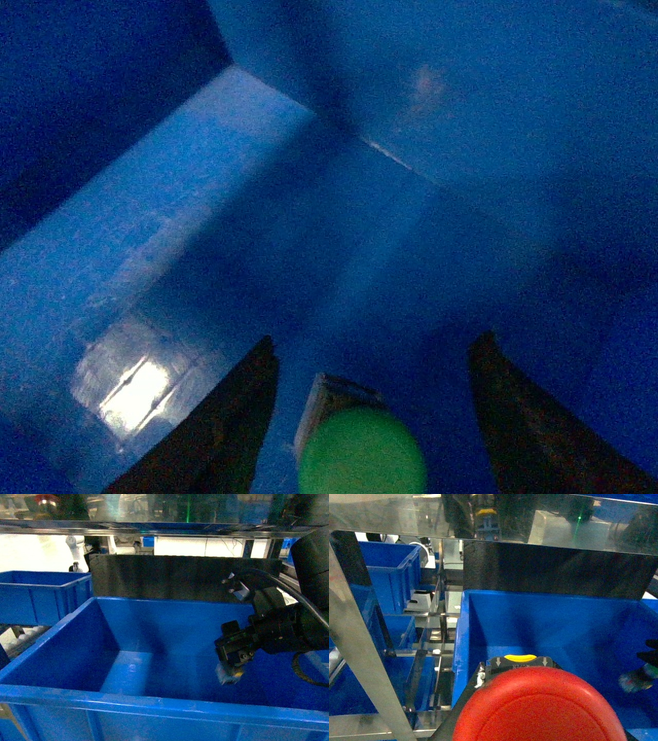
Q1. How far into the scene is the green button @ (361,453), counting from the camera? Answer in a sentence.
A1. Relative to the camera, the green button @ (361,453) sits at a depth of 9.6 centimetres.

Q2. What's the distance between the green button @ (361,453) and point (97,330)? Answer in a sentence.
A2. The real-world distance between the green button @ (361,453) and point (97,330) is approximately 23.8 centimetres.

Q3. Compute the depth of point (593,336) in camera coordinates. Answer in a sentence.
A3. The camera sees point (593,336) at a depth of 27.0 centimetres.

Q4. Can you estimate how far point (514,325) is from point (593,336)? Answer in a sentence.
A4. As the crow flies, point (593,336) to point (514,325) is 5.1 centimetres.

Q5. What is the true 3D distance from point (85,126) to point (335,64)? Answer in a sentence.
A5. As the crow flies, point (85,126) to point (335,64) is 21.1 centimetres.

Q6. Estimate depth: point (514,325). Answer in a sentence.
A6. The camera sees point (514,325) at a depth of 27.3 centimetres.

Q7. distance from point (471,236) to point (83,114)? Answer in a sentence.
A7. The distance of point (471,236) from point (83,114) is about 32.3 centimetres.

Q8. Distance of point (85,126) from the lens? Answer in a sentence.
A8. Point (85,126) has a depth from the camera of 33.6 centimetres.

